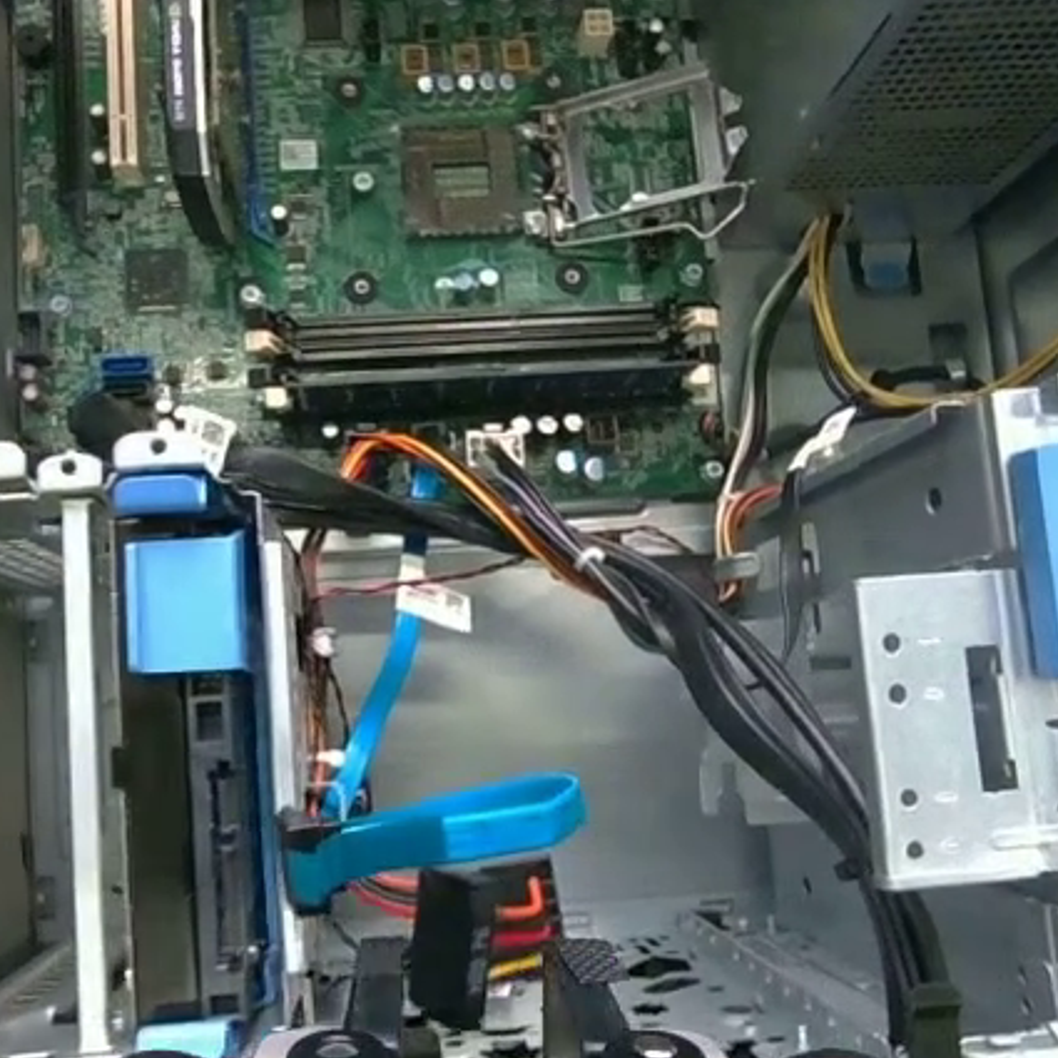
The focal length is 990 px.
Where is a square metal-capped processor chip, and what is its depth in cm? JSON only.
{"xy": [461, 170], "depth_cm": 35.8}
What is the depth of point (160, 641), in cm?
19.6
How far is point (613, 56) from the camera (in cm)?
36.3
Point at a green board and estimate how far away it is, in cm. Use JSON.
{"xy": [125, 280], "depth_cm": 35.3}
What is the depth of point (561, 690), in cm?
35.7
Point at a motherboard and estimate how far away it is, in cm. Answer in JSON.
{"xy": [317, 217], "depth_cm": 35.6}
